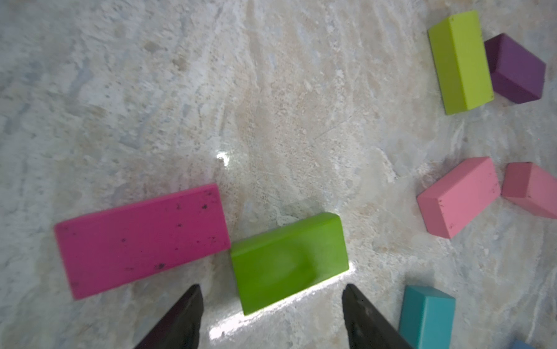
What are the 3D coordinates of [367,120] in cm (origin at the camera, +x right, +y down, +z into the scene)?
(5.7, -3.3, 13.7)

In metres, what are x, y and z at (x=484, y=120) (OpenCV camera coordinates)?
(0.169, -0.041, 0.175)

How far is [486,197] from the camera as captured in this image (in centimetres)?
15.3

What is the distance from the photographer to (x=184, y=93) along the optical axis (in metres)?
0.101

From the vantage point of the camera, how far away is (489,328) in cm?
18.0

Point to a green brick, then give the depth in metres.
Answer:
(288,262), 0.104 metres

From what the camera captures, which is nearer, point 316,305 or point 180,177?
point 180,177

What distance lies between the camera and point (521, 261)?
0.193 m

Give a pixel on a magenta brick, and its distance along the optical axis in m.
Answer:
(140, 238), 0.083 m

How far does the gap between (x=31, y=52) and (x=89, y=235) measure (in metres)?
0.074

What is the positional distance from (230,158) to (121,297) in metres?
0.077

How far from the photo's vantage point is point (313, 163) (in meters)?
0.124

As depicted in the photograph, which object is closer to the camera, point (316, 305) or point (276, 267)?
point (276, 267)

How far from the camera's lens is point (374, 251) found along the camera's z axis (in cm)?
14.0

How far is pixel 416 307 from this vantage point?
0.140 metres

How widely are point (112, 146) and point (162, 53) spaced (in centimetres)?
4.7

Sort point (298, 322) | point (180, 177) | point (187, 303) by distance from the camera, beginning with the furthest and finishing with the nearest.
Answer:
point (298, 322), point (180, 177), point (187, 303)

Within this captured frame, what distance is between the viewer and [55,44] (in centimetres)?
8.5

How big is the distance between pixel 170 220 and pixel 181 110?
0.049m
